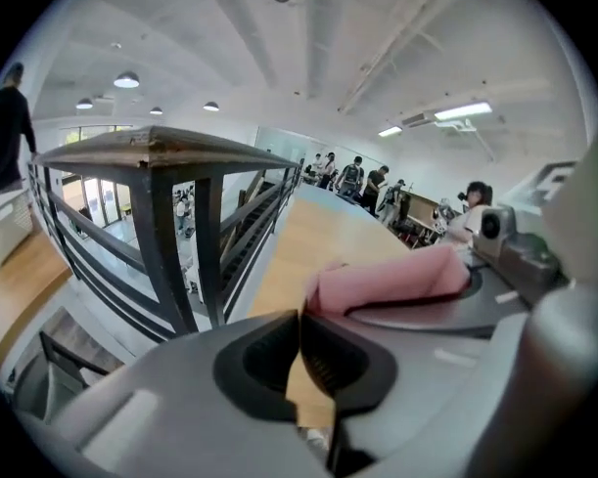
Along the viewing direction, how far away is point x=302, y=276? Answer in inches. 14.8 inches
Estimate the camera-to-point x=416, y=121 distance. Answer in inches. 91.0 inches
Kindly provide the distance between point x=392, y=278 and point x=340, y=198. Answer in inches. 73.1 inches
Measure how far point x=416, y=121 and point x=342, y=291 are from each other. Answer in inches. 176.1 inches
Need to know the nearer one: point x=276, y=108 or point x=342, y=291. Point x=342, y=291
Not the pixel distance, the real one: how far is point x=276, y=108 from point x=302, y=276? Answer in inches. 238.7 inches
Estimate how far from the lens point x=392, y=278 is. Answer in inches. 3.0 inches
